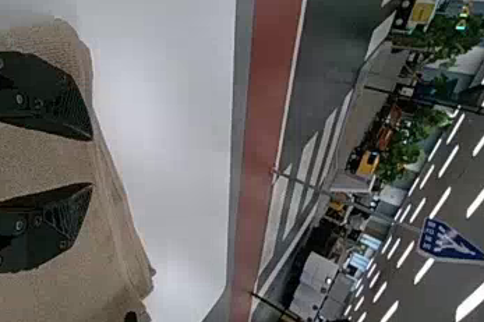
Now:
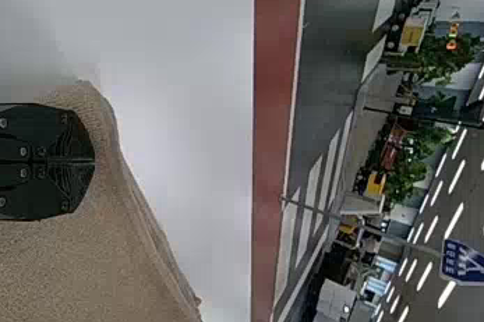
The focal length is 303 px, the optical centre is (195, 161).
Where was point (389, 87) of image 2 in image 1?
[393, 66]
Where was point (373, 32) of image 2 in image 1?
[382, 7]
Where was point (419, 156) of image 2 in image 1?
[414, 139]
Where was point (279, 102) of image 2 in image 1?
[278, 74]
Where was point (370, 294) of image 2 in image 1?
[352, 269]
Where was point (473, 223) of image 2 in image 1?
[458, 206]
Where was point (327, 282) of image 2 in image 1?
[312, 255]
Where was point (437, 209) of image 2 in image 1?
[425, 192]
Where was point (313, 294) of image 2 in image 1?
[297, 266]
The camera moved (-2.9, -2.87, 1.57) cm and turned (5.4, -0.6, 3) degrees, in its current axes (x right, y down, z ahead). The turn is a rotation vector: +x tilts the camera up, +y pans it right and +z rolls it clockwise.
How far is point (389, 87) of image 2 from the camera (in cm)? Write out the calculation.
Match in image 1: (393, 66)
Lens distortion: small
Corrected for the turn = (393, 66) rotated by (-5.4, 0.6, -3) degrees = (388, 86)
Parallax in x = 388 - 389 = -1 px, too small to triangulate
Depth: about 795.6 cm
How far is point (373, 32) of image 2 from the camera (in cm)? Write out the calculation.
Match in image 1: (382, 7)
Lens distortion: small
Corrected for the turn = (382, 7) rotated by (-5.4, 0.6, -3) degrees = (371, 31)
Parallax in x = 371 - 373 = -2 px, too small to triangulate
Depth: about 556.2 cm
